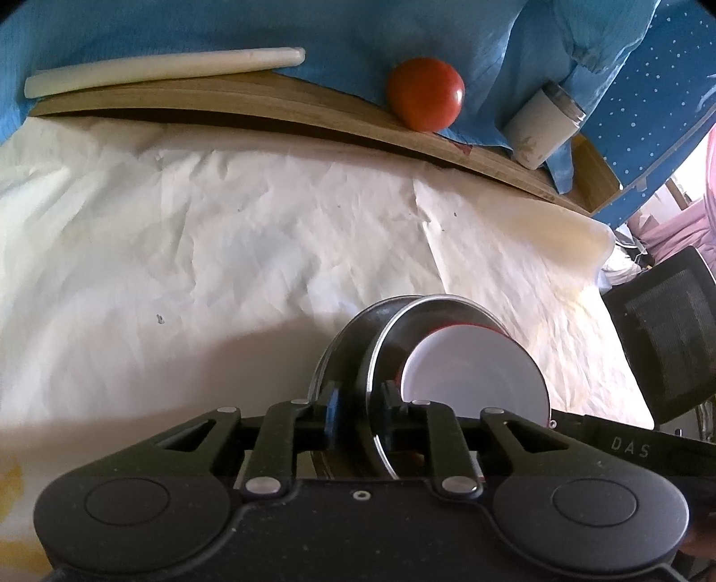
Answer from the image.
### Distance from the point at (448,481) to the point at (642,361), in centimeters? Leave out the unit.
108.9

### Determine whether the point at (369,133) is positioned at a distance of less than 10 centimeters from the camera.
no

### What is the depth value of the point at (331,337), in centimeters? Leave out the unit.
21.9

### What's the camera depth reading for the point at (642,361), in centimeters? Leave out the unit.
74.3

